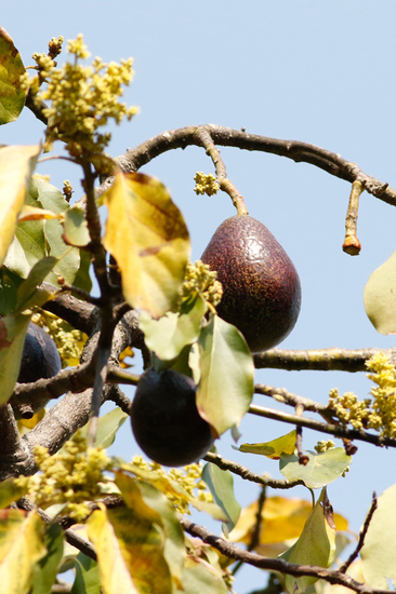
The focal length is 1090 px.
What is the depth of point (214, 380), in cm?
71.0
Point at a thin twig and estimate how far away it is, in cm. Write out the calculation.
Position in the image: (360, 536)
Opposite edges: (344, 572), (375, 495)
Size in the image = √((375 − 344)² + (572 − 495)²) = 83 px
Actual size ≈ 5.5 cm
Distance from the camera = focal length × actual size / size in the image = 1090 × 5.5 / 83 = 72.2 cm
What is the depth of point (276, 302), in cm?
96.7
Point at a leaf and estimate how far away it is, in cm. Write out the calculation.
Position in the image: (146, 242)
Opposite edges: (132, 174), (161, 314)
Size in the image = √((161 − 132)² + (314 − 174)²) = 143 px
Actual size ≈ 8.8 cm
Distance from the camera = focal length × actual size / size in the image = 1090 × 8.8 / 143 = 67.1 cm
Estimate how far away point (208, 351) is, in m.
0.718
